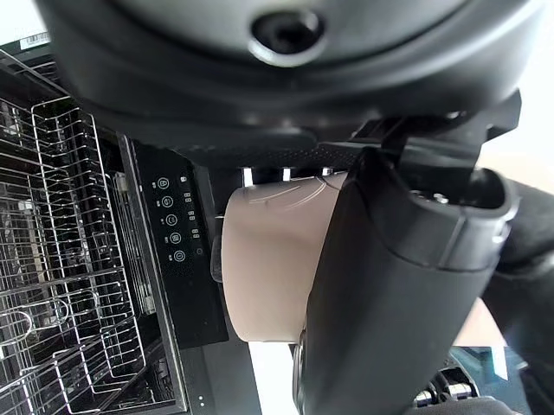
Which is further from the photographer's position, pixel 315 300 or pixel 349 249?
pixel 315 300

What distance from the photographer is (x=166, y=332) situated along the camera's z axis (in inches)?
15.03

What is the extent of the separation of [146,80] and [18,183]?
1.844 ft

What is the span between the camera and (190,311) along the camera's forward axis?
0.379 m

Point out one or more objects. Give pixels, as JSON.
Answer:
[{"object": "cup", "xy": [277, 258]}]

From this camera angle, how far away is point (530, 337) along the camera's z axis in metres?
0.084

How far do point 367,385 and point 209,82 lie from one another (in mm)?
94

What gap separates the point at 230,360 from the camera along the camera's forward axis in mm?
379

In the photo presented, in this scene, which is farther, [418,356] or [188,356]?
[188,356]

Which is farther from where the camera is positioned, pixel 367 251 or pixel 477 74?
pixel 367 251

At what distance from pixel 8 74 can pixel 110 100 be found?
533mm

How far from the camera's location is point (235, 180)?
0.122m

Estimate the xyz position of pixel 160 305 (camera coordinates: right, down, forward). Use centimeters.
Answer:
(-18.6, 12.7, 37.8)

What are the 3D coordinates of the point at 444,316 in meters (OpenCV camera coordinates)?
(0.039, 0.025, 0.067)

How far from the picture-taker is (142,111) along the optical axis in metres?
0.053

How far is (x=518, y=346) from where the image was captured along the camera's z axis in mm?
89

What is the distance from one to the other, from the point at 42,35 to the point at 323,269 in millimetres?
541

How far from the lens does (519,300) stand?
0.083 metres
